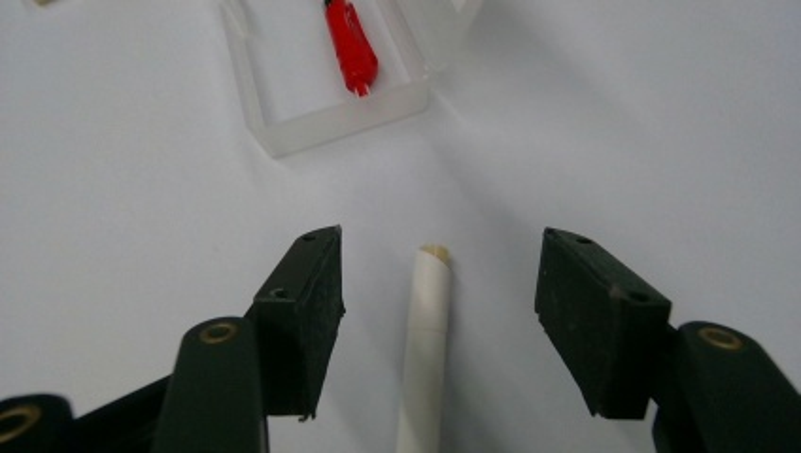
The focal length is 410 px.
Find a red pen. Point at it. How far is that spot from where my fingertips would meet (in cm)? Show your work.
Where the fingertips would meet: at (432, 250), depth ≈ 11.2 cm
Red pen: at (357, 59), depth ≈ 17.3 cm
Ahead = object depth - fingertip depth = 17.3 - 11.2 = 6.1 cm
Right of the fingertips ≈ -2.6 cm
Down from the fingertips ≈ -7.7 cm
Straight-line distance = sqrt(ahead^2 + right^2 + down^2) = sqrt(6.1^2 + (-2.6)^2 + (-7.7)^2) = 10.2 cm
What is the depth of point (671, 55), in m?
0.175
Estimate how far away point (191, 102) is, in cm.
18.3
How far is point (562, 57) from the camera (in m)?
0.179
